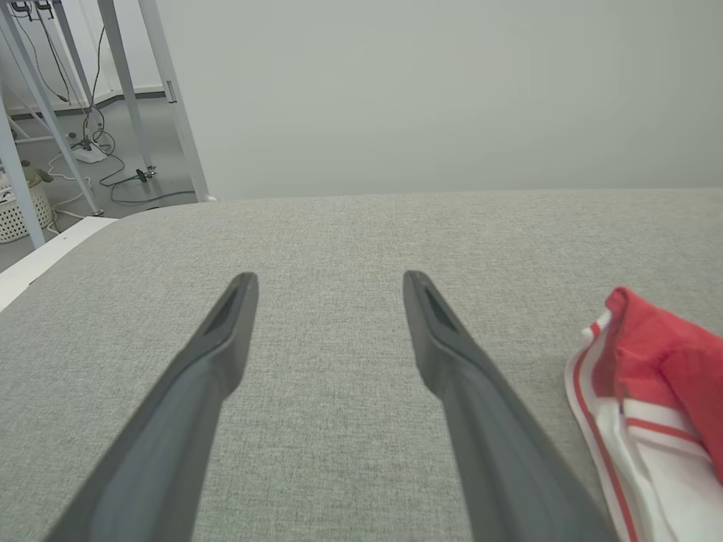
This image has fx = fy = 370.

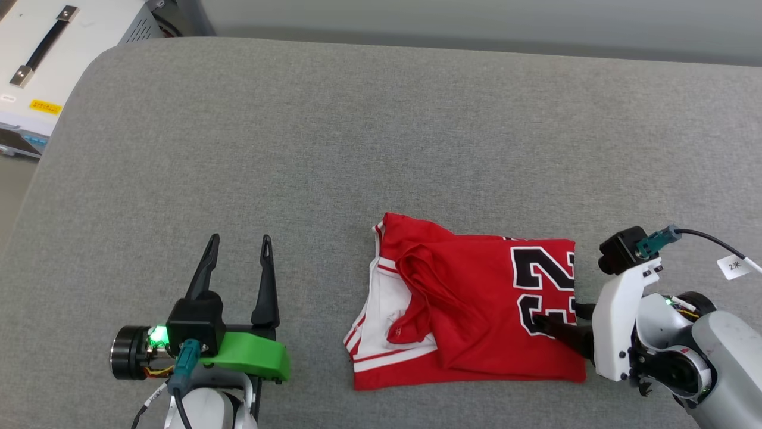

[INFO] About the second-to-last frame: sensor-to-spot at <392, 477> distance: 177mm.
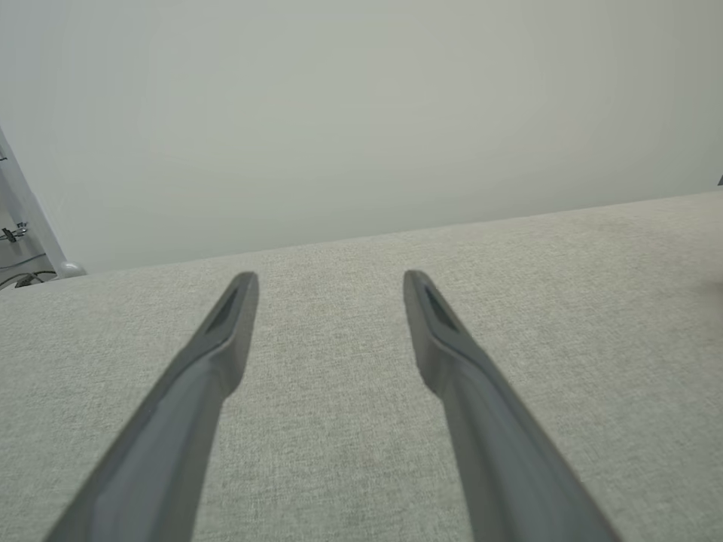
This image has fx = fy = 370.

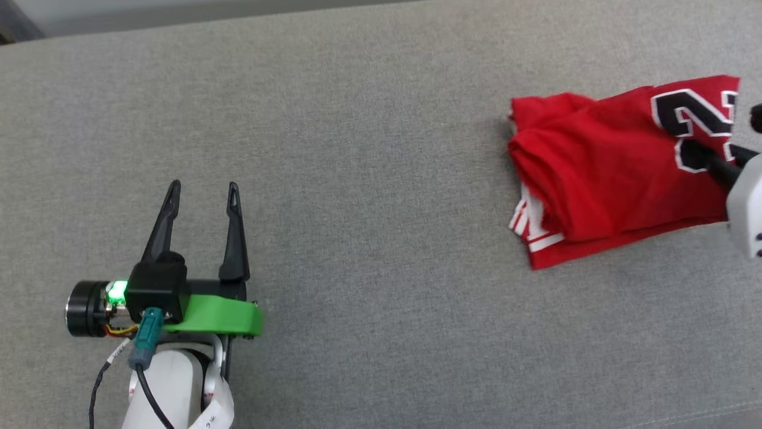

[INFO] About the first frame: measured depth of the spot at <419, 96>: 562mm.
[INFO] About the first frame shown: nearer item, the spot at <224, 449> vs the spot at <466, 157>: The spot at <224, 449>.
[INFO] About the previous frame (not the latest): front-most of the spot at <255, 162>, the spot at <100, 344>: The spot at <100, 344>.
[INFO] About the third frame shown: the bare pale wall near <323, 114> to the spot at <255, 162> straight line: 118mm.
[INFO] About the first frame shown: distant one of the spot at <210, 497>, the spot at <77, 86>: The spot at <77, 86>.
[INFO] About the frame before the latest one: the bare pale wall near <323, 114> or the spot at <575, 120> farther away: The spot at <575, 120>.
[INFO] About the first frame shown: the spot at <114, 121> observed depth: 2158mm.
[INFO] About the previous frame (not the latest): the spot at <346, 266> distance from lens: 320mm.
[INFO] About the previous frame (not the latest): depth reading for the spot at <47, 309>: 274mm.
